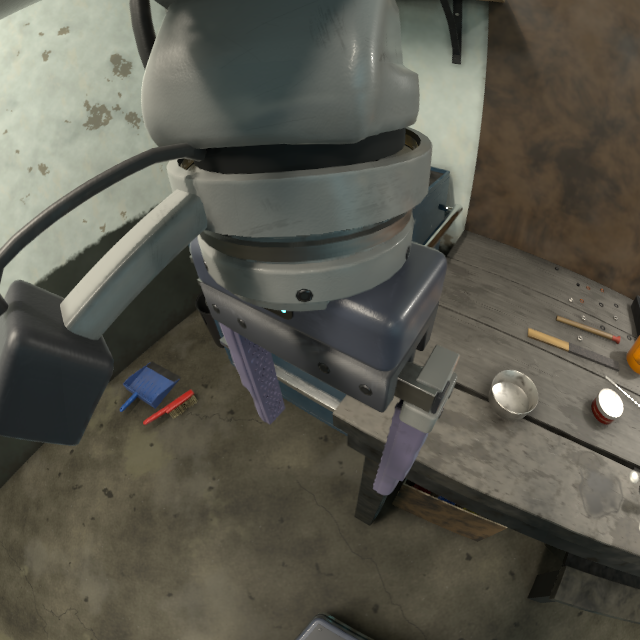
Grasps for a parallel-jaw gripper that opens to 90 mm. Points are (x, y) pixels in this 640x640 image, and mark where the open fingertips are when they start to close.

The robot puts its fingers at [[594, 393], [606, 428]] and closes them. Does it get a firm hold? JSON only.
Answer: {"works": true}

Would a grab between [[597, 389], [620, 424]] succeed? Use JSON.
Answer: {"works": true}

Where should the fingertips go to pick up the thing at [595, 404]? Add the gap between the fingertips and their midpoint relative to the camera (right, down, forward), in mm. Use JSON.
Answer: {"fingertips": [[591, 394], [617, 425]], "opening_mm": 84, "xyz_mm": [525, 166, 437]}

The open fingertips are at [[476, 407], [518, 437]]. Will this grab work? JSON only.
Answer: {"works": false, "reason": "slips"}

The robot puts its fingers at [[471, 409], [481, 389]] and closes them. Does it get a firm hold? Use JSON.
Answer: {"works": false, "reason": "misses"}

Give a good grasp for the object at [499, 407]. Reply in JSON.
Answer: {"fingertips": [[480, 399], [523, 425]]}

